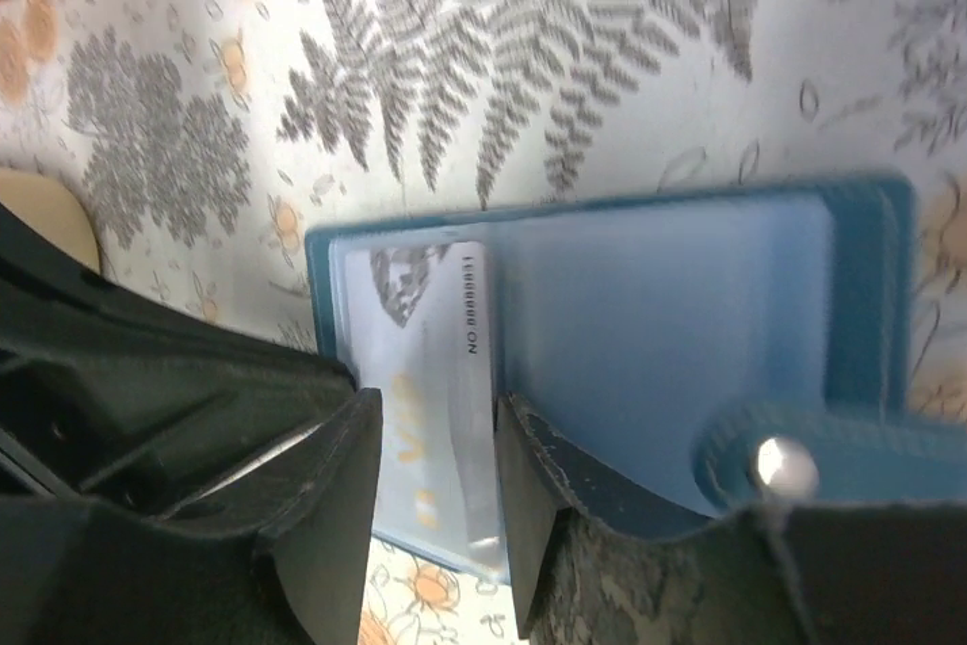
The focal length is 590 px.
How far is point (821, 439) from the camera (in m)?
0.116
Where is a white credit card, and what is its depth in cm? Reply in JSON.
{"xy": [416, 338], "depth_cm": 16.2}
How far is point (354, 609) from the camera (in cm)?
10.5
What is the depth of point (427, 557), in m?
0.183
